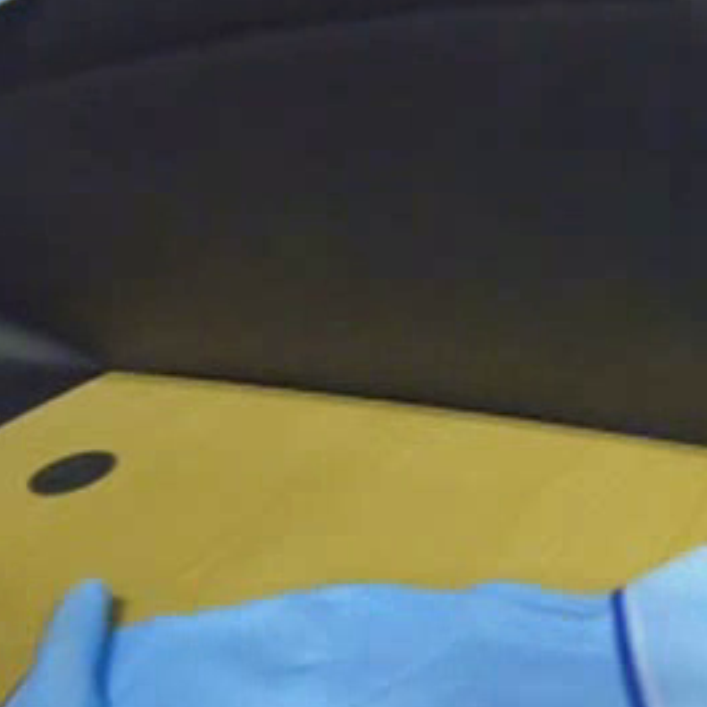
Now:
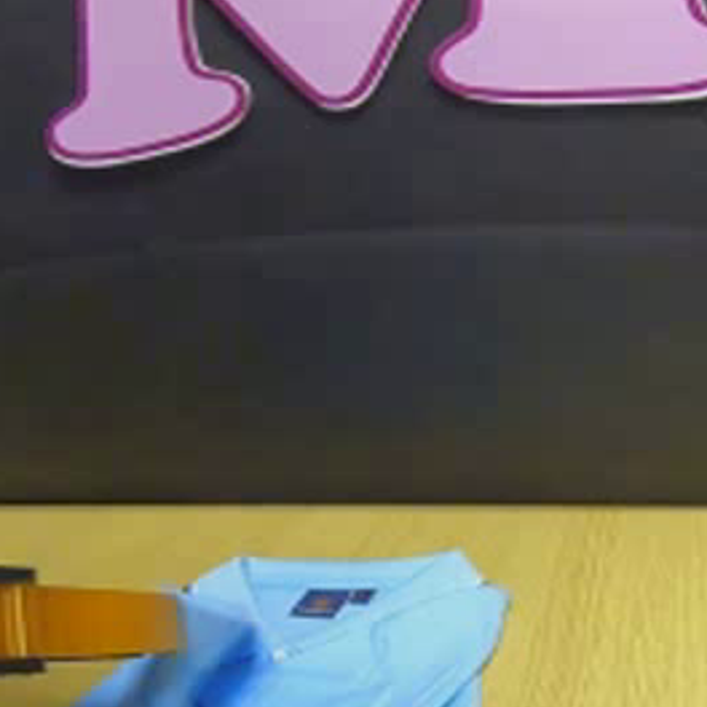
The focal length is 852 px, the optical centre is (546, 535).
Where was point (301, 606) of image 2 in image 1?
out of view
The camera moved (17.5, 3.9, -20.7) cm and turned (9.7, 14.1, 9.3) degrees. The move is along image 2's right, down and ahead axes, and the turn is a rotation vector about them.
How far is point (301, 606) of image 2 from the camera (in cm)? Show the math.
Match in image 1: out of view, so can't triangulate
Depth ≈ 49.1 cm
